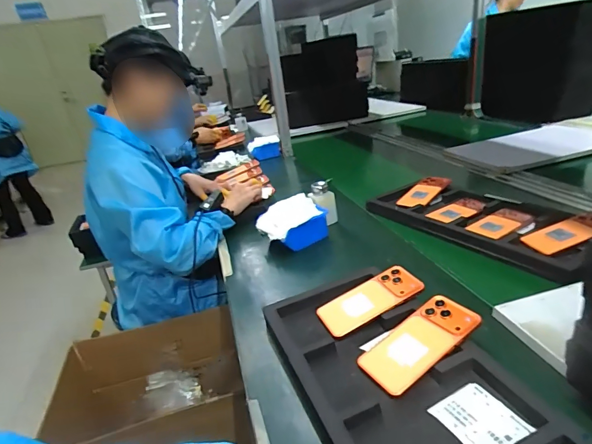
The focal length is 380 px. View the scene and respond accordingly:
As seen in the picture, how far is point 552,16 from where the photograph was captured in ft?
4.850

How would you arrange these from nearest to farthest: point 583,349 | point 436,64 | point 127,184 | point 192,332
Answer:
1. point 583,349
2. point 127,184
3. point 192,332
4. point 436,64

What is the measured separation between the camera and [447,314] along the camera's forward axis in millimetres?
524

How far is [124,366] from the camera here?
108.4 cm

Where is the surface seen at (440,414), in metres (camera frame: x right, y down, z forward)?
(0.163, 0.218, 0.427)

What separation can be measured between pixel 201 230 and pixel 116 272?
1.134 ft

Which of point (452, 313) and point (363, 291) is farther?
point (363, 291)

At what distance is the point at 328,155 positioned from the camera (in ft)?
5.815

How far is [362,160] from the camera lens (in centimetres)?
158.5

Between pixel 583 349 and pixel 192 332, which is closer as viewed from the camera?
pixel 583 349

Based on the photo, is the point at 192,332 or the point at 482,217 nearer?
the point at 482,217

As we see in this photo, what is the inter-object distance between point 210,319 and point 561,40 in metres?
1.717

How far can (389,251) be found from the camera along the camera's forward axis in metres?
0.783

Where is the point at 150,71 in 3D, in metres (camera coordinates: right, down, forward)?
(-0.358, -0.371, 0.930)

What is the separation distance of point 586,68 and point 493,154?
0.665 metres

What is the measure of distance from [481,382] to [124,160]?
0.821m

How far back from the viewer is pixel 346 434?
0.407 metres

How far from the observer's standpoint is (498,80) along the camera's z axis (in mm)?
1785

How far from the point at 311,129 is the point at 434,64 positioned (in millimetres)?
860

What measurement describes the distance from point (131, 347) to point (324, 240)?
0.647 meters

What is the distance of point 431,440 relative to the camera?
0.401 meters

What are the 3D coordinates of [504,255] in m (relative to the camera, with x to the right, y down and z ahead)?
(0.391, 0.063, 0.706)

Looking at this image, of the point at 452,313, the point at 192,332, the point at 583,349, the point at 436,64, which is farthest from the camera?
the point at 436,64
